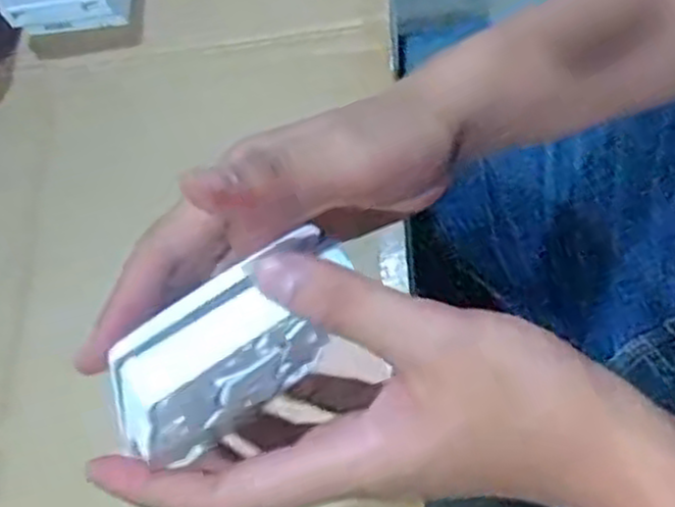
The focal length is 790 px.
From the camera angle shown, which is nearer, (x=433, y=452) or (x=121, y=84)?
(x=433, y=452)

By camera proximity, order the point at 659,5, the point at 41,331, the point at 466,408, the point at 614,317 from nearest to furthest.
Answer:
the point at 466,408 → the point at 659,5 → the point at 614,317 → the point at 41,331

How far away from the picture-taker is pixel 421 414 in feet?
0.841

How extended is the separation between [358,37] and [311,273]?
362 mm

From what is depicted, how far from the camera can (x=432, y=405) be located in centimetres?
25.5

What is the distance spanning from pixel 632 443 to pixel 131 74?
0.481 meters

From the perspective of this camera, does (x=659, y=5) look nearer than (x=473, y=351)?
No

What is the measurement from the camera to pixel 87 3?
1.959ft

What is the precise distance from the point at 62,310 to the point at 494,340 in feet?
1.347

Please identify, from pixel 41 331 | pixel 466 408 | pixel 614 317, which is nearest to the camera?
pixel 466 408

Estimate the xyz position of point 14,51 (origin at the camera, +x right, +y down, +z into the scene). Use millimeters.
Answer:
(-259, -163, 643)

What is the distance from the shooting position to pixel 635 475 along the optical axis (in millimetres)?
253

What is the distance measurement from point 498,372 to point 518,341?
0.013 meters

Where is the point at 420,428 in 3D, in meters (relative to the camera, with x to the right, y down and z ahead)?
(0.027, 0.056, 0.256)

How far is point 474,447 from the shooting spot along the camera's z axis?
255 millimetres

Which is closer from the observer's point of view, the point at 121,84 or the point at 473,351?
the point at 473,351

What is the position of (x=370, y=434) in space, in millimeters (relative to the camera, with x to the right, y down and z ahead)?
(11, 58, 260)

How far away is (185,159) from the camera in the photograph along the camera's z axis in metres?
0.595

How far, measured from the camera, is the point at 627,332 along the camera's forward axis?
1.359ft

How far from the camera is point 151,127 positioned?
596 millimetres

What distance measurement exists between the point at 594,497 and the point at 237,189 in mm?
153

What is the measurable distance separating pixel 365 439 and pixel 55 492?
34.9cm

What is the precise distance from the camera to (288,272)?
0.265m
